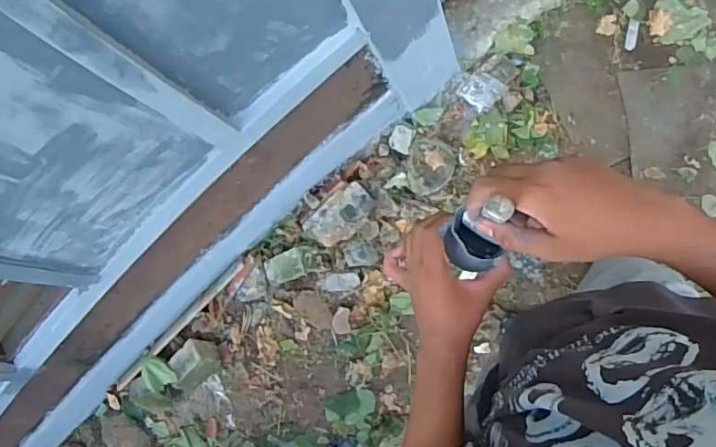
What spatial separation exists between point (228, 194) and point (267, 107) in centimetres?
29.4

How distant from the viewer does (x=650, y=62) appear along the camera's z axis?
4.820ft

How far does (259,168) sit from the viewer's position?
130.3 cm

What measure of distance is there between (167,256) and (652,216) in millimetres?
1191

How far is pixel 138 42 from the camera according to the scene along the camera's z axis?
2.524 feet

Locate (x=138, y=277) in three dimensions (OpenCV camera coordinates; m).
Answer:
(-0.548, 0.151, 1.315)

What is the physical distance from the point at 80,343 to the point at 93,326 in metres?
0.084

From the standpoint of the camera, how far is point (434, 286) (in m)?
0.556

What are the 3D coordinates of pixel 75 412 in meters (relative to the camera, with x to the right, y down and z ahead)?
(-0.958, 0.651, 1.619)

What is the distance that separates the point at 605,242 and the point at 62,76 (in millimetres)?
699

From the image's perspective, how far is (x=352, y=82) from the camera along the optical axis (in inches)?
49.24

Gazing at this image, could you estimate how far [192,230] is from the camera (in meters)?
1.324

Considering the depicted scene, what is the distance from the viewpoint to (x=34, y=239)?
91.3 cm

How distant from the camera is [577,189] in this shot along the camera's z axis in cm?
38.1

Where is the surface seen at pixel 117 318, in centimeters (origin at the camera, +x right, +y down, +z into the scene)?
(-65.0, 27.3, 139.5)

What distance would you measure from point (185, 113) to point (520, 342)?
2.239ft

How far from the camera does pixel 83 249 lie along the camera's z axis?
1.053m
